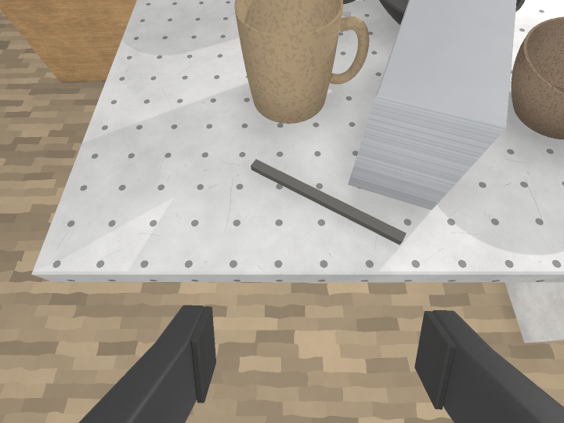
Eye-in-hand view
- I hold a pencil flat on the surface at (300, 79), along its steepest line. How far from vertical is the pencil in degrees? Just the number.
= 2
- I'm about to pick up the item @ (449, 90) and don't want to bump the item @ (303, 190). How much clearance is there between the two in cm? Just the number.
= 2
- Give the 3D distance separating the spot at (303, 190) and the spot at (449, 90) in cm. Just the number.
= 13
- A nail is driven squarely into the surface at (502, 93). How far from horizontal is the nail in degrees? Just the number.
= 90
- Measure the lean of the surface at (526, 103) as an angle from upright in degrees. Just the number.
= 25
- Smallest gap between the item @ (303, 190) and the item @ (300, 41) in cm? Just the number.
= 5
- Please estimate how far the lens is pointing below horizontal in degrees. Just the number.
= 63
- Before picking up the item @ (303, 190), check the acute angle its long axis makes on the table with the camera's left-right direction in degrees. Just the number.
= 31
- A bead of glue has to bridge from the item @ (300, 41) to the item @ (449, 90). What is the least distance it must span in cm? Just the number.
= 2
